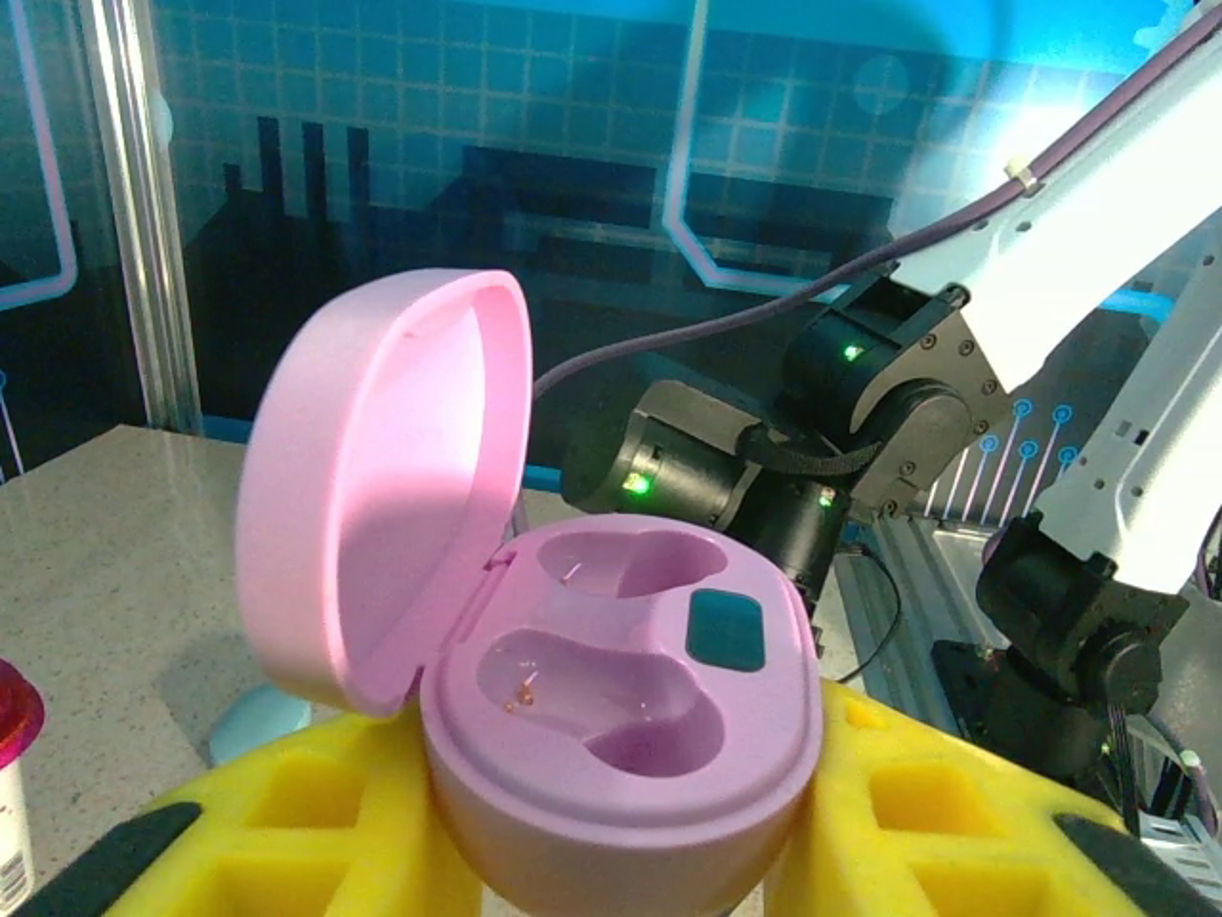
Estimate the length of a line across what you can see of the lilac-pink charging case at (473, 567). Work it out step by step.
Physical span ≈ 5.6 cm
Edge pixels: (283, 357), (757, 879)
Span in the image = √((757 - 283)² + (879 - 357)²) = 705 px
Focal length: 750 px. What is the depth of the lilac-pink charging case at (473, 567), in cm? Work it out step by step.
Distance = focal length × physical span / span in the image = 750 × 5.6 / 705 = 6.0 cm
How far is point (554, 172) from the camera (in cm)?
65.6
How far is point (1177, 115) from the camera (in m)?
0.271
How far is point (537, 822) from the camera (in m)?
0.058
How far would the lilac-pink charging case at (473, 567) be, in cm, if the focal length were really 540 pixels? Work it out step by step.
Distance = focal length × physical span / span in the image = 540 × 5.6 / 705 = 4.3 cm
